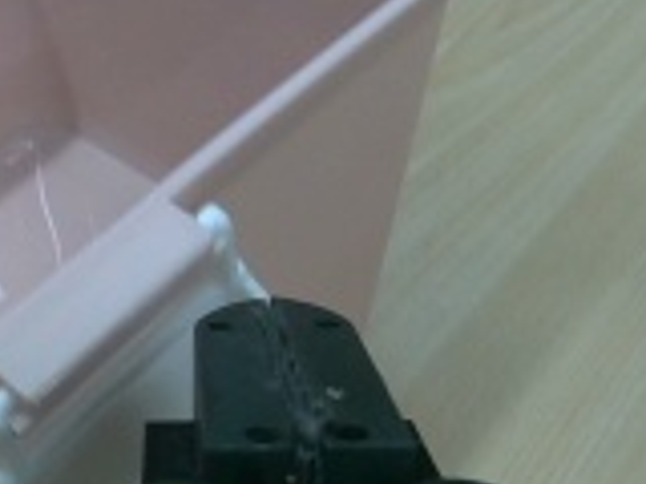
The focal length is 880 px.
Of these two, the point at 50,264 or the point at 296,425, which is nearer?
the point at 296,425

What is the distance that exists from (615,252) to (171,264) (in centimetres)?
21.0

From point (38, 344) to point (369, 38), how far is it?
0.222 ft

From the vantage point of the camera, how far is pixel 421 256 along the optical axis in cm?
27.6

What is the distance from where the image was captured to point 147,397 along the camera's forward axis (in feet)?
0.30

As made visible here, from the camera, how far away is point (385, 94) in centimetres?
15.4

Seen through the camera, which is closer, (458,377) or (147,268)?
(147,268)

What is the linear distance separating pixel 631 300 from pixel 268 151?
17.7cm

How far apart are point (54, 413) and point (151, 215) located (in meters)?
0.03

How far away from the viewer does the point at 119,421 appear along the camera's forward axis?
87 mm

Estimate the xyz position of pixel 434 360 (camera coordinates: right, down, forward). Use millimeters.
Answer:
(30, 34, 251)

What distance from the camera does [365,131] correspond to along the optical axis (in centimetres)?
15.1

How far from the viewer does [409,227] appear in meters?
0.28

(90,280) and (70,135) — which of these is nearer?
(90,280)

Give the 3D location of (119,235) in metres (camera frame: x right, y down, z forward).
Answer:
(-0.025, -0.001, 0.104)

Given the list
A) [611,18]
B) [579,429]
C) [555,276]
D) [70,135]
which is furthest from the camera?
[611,18]

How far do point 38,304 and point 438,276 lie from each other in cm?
18.7

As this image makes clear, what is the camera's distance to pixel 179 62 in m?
0.24

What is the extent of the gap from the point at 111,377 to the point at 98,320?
12mm

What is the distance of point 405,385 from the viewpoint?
9.66 inches

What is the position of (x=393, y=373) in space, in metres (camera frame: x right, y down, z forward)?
(0.019, 0.037, 0.248)

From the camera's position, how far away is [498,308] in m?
0.27

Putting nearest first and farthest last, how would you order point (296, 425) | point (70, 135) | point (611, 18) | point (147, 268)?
1. point (296, 425)
2. point (147, 268)
3. point (70, 135)
4. point (611, 18)
